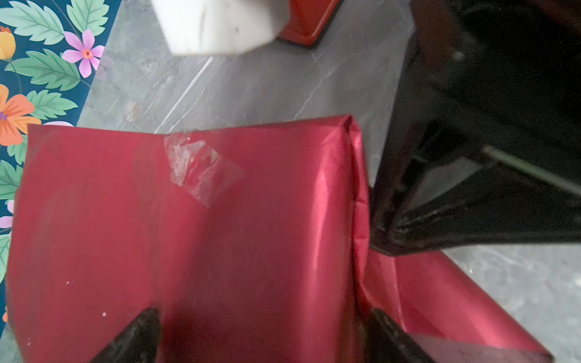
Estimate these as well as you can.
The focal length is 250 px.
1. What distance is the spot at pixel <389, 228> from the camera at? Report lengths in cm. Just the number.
10.7
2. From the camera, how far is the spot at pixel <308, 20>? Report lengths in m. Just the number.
0.159
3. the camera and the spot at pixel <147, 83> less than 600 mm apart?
yes
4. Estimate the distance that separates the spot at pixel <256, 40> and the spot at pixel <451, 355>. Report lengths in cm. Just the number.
13.6
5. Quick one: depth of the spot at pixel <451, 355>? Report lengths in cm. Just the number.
11.1
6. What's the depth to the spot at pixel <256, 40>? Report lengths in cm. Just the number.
6.4
